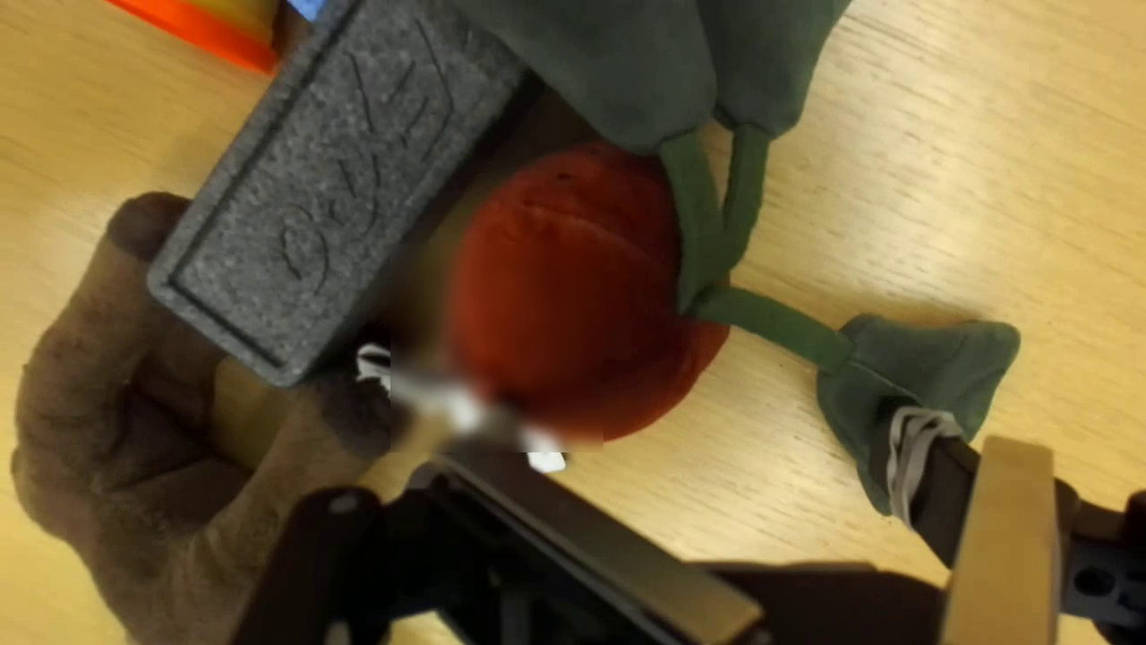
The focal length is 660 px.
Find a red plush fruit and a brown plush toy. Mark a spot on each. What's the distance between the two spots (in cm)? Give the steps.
Red plush fruit: at (574, 295), depth ≈ 14.2 cm
Brown plush toy: at (98, 447), depth ≈ 19.8 cm
Offset across the image ≈ 15.0 cm
Depth offset = 19.8 − 14.2 = 5.6 cm
Straight-line distance = √(offset across the image² + depth offset²) = √(15.0² + 5.6²) = 16.0 cm
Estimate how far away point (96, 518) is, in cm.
20.2
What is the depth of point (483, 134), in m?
0.163
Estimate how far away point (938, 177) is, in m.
0.201
